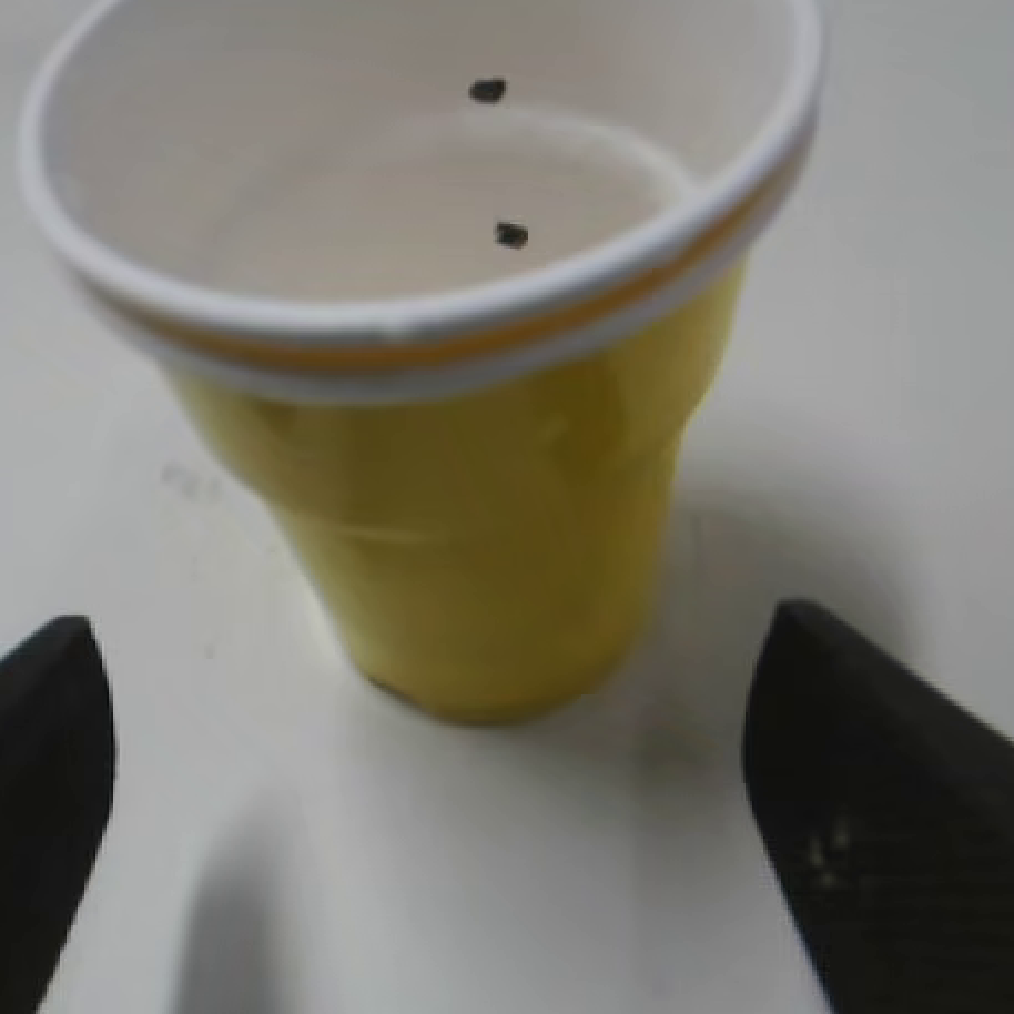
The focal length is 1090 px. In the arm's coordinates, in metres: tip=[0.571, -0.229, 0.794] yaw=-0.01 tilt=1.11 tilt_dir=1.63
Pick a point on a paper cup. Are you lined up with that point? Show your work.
Paper cup: at (429, 362)
Going straight down, the gripper lands at: (433, 705)
Error right in the image ≈ 0.006 m
Error up in the image ≈ 0.000 m
Image right, in the arm's axes = (cos(yaw), sin(yaw)) = (cos(-0.01), sin(-0.01)) = (1.000, -0.010)
Image up, in the arm's axes = (-sin(yaw), cos(yaw)) = (0.010, 1.000)
Move = error right × image right + error up × image up = 0.006 × (1.000, -0.010) + 0.000 × (0.010, 1.000) = (0.006, 0.000) m
New position = tip + move = (0.571, -0.229) + (0.006, 0.000) = (0.577, -0.229) m
Distance to move = √(0.006² + 0.000²) = 0.006 m
Lined up (within 0.02 m)? 0.006 < 0.02, so yes
